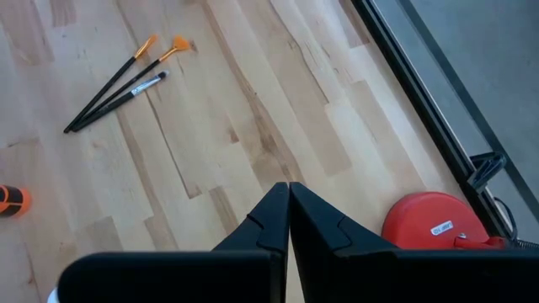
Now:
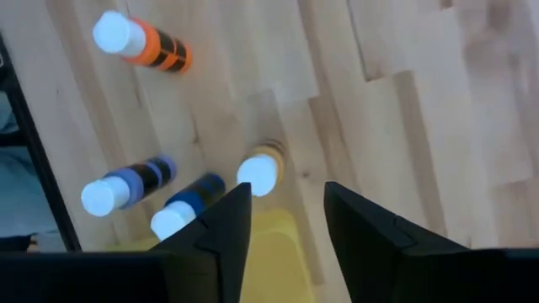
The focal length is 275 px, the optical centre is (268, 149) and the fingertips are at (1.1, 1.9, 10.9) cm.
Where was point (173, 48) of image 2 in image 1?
[4, 196]
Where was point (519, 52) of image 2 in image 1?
[286, 163]
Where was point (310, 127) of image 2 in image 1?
[147, 244]
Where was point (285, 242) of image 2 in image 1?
out of view
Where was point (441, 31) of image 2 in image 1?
[236, 156]
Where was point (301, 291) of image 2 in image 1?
out of view
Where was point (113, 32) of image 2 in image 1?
out of view
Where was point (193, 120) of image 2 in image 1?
[29, 260]
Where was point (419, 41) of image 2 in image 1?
[223, 165]
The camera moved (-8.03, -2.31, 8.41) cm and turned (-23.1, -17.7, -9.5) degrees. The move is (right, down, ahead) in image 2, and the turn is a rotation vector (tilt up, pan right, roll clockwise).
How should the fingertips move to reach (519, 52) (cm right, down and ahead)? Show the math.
Same point in image 1: (286, 163)
Lens distortion: small
Without the rotation = (286, 163) rotated by (23.1, 17.7, 9.5) degrees = (388, 55)
Parallax in x = 388 − 519 = -131 px
Pixels from centre = 388 − 268 = 120 px
Depth = (focal length × move right − pixels from centre × move ahead) / parallax = (275 × (-8.03) − 120 × 8.41) / (-131) = (-2208.25 − 1009.2) / (-131) = -3217.45 / (-131) = 24.6 cm
Right of the camera ≈ 22.7 cm
Down from the camera ≈ -8.8 cm
From the fingertips = (right, down, depth) − fingertips = (22.7, -8.8, 24.6) − (1.1, 1.9, 10.9) = (21.6, -10.7, 13.7) cm
Between the fingers? no
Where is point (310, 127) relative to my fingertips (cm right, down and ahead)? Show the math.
Same point in image 1: (147, 244)
Lens distortion: small
Without the rotation = (147, 244) rotated by (23.1, 17.7, 9.5) degrees = (239, 114)
Parallax in x = 239 − 310 = -71 px
Pixels from centre = 239 − 268 = -29 px
Depth = (focal length × move right − pixels from centre × move ahead) / parallax = (275 × (-8.03) − (-29) × 8.41) / (-71) = (-2208.25 − (-243.89)) / (-71) = -1964.36 / (-71) = 27.7 cm
Right of the camera = (x − centre x) × depth / focal length = (310 − 268) × 27.7 / 275 = 4.2 cm
Down from the camera = (y − centre y) × depth / focal length = (127 − 149) × 27.7 / 275 = -2.2 cm
From the fingertips = (right, down, depth) − fingertips = (4.2, -2.2, 27.7) − (1.1, 1.9, 10.9) = (3.1, -4.1, 16.8) cm
Between the fingers? no
